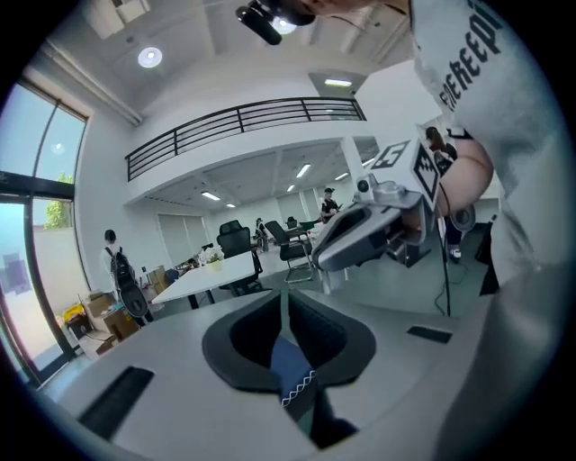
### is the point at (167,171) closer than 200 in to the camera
yes

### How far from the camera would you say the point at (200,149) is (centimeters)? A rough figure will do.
Looking through the camera, the point at (200,149) is about 207 cm away.

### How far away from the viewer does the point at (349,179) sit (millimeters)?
The point at (349,179) lies at roughly 5788 mm from the camera.

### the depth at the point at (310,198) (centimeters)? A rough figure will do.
The camera is separated from the point at (310,198) by 613 cm.

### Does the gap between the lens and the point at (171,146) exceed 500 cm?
no

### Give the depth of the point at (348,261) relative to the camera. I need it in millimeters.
From the lens, the point at (348,261) is about 117 mm away.

